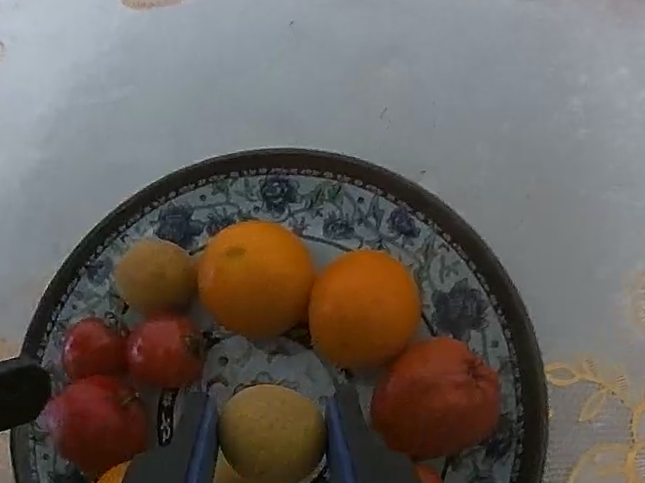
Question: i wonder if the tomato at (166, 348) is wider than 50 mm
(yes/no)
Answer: no

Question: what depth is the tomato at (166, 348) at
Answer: 161 mm

